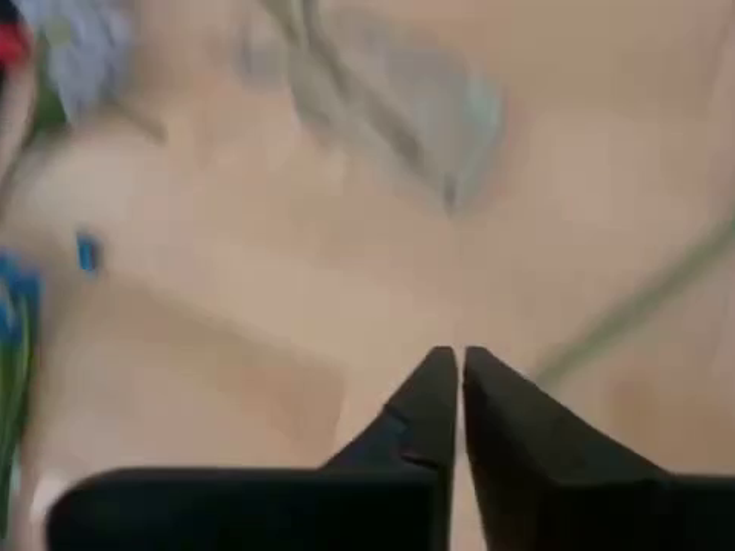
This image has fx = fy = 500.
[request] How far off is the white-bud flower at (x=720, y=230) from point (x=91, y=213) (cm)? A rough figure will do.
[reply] 44 cm
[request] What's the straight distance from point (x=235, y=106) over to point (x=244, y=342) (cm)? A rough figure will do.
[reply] 16 cm
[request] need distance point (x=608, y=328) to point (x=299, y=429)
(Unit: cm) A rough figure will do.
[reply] 17 cm
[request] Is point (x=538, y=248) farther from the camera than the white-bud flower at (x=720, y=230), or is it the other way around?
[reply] Point (x=538, y=248)
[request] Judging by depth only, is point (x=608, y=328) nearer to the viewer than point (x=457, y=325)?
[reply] Yep
